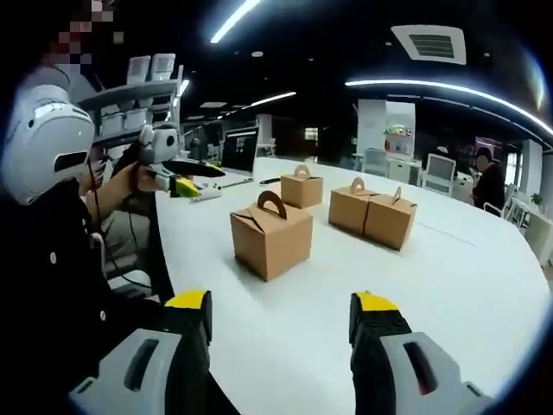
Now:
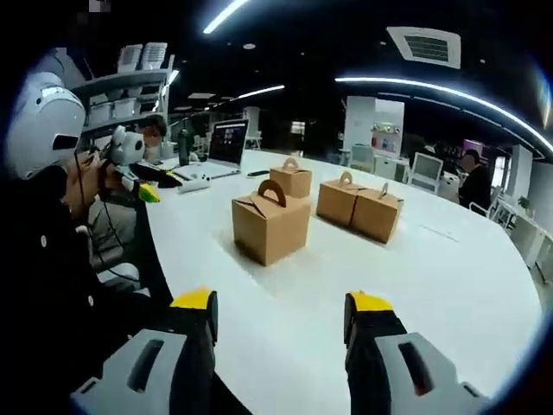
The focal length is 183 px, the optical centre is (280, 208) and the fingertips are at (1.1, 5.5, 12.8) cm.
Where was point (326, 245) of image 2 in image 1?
[335, 255]
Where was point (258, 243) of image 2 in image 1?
[258, 258]
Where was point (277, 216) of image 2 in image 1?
[277, 229]
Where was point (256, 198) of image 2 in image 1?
[256, 210]
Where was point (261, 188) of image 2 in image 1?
[260, 199]
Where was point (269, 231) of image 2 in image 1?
[268, 245]
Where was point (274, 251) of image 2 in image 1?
[275, 265]
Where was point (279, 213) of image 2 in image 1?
[279, 227]
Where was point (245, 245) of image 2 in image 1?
[246, 260]
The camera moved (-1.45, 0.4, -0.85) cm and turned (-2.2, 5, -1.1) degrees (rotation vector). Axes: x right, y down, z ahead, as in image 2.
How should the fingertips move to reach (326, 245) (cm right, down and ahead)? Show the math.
In image 1: (335, 255)
Lens distortion: small
Corrected for the turn = (335, 255) rotated by (2.2, -5, 1.1) degrees = (317, 248)
Shift in x = 317 - 326 = -9 px, too small to triangulate
Depth ≈ 33.7 cm
Right of the camera ≈ 8.7 cm
Down from the camera ≈ 6.9 cm
Offset = (right, down, depth) - fingertips = (8.7, 6.9, 33.7) - (1.1, 5.5, 12.8) = (7.6, 1.4, 20.9) cm
Between the fingers? no
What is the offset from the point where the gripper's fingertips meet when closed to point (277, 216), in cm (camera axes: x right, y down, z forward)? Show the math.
In image 1: (277, 229)
Lens distortion: too large to triangulate
Depth ≈ 25.4 cm
Right of the camera = (x - centre x) · depth / focal length = (277 - 280) · 25.4 / 183 = -0.4 cm
Down from the camera = (y - centre y) · depth / focal length = (216 - 208) · 25.4 / 183 = 1.1 cm
Offset = (right, down, depth) - fingertips = (-0.4, 1.1, 25.4) - (1.1, 5.5, 12.8) = (-1.5, -4.4, 12.6) cm
Between the fingers? no
